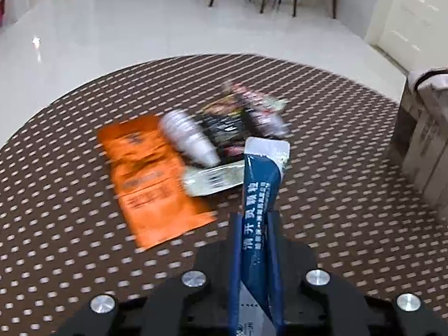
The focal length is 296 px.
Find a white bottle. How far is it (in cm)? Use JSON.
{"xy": [187, 138], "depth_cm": 24.1}
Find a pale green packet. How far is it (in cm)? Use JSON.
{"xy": [210, 181], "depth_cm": 22.9}
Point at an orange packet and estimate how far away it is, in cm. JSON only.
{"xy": [149, 181], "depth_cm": 21.9}
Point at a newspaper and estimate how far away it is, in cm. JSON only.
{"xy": [440, 152], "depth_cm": 23.2}
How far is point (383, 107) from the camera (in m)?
0.37
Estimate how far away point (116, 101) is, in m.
0.29
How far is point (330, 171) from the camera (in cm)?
26.7
